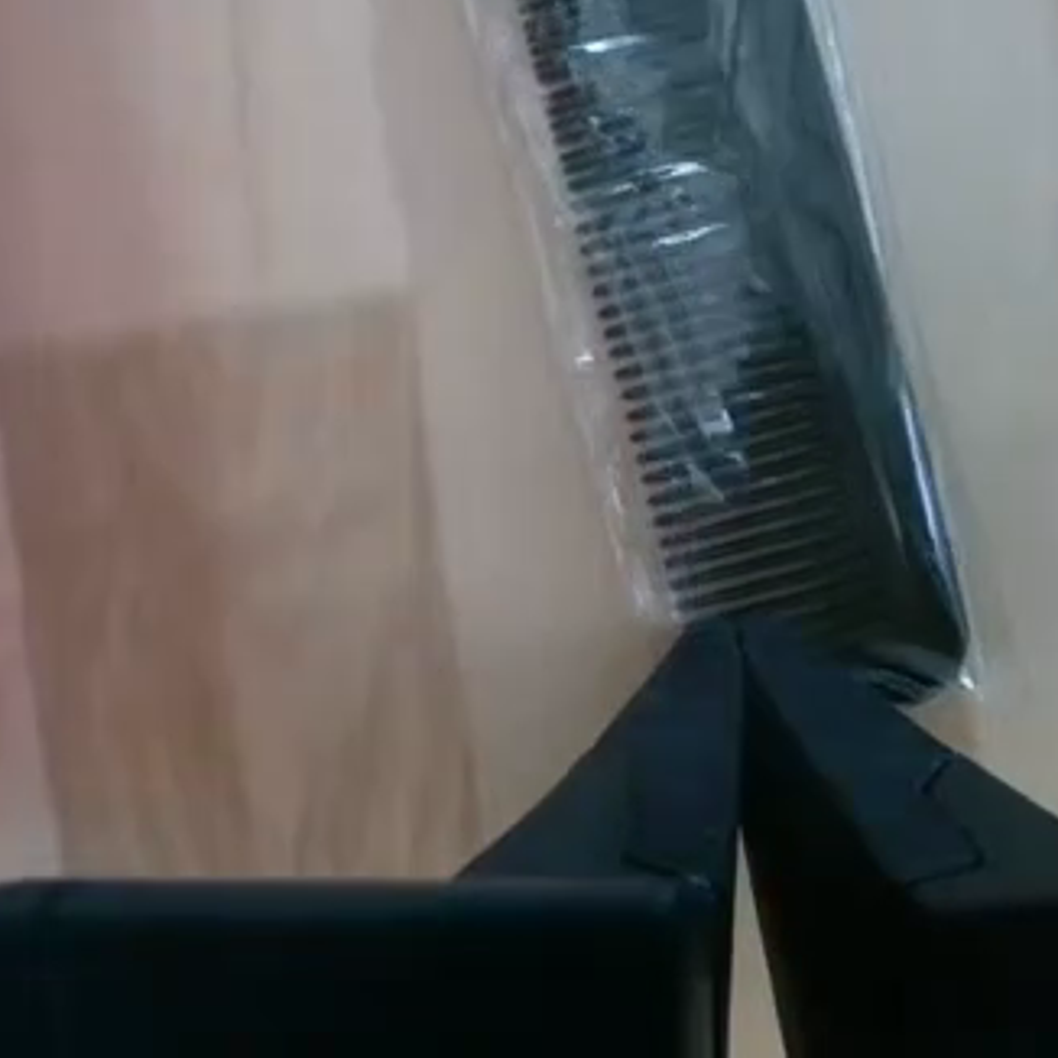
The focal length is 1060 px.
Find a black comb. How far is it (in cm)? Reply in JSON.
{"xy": [715, 199], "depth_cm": 11.3}
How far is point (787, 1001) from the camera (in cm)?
8.4
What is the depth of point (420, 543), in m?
0.113
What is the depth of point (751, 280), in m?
0.113
